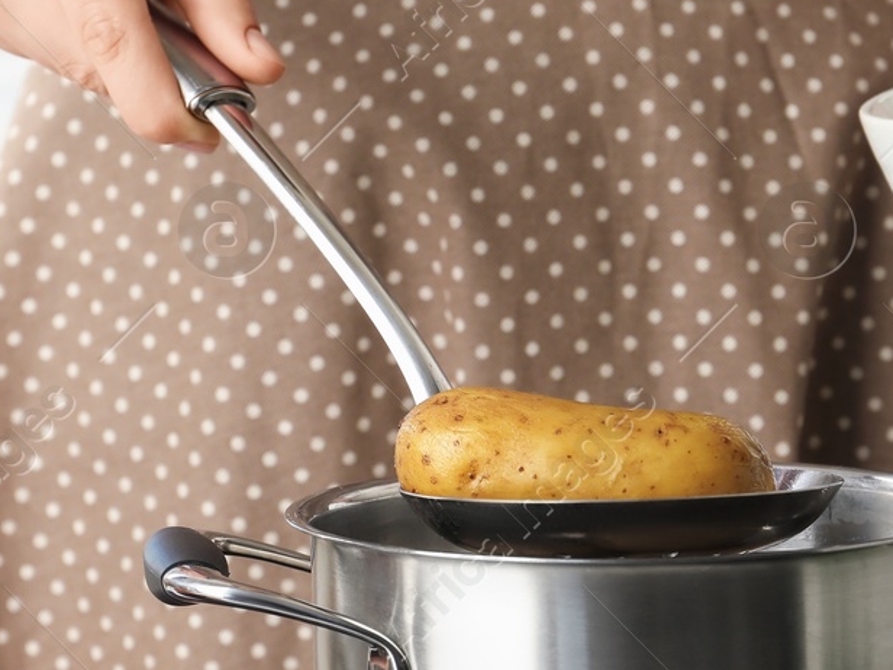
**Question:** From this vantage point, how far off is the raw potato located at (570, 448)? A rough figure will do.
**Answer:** Relative to the camera, the raw potato located at (570, 448) sits at a depth of 1.05 m.

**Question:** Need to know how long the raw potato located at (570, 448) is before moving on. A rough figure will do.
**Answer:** The longest measurement of the raw potato located at (570, 448) is around 0.11 m.

